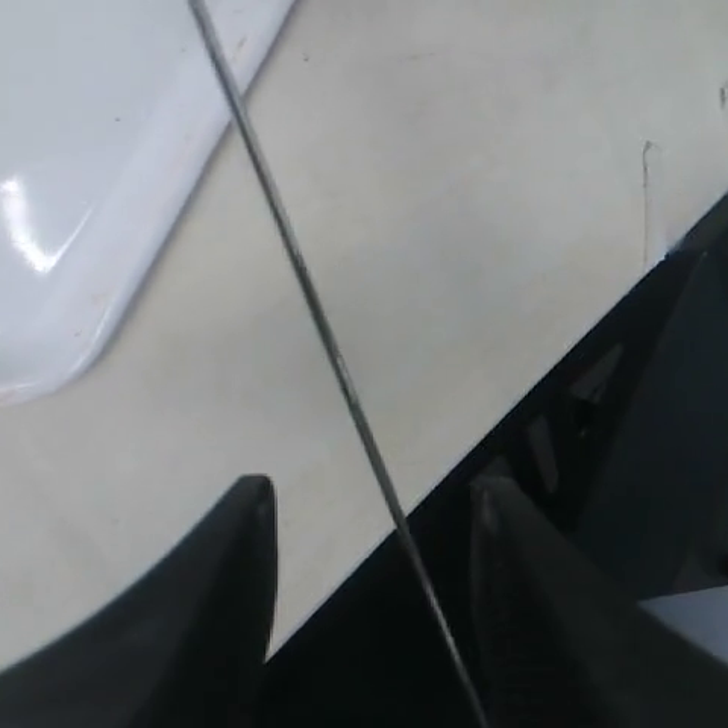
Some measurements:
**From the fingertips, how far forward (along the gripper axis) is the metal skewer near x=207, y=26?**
Roughly 16.1 centimeters ahead of the tips.

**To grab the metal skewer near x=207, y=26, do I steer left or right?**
Hmm, left.

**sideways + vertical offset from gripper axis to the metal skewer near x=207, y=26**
Go 5.5 centimeters to the left and 7.8 centimeters up.

